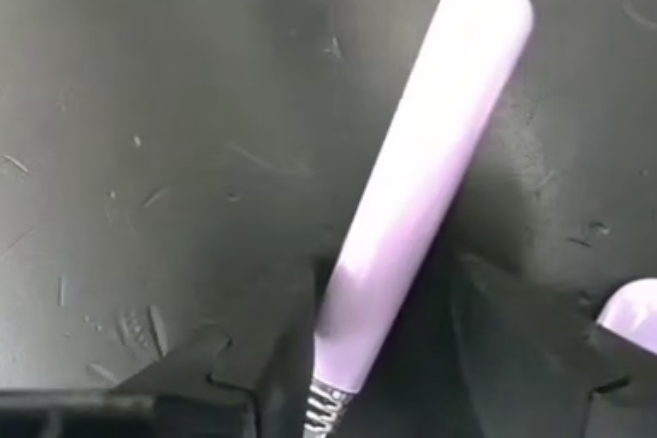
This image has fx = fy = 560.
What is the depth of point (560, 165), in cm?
10.5
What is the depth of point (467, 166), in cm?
10.7
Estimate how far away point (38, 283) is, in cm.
12.3
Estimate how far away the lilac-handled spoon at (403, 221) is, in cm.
10.6
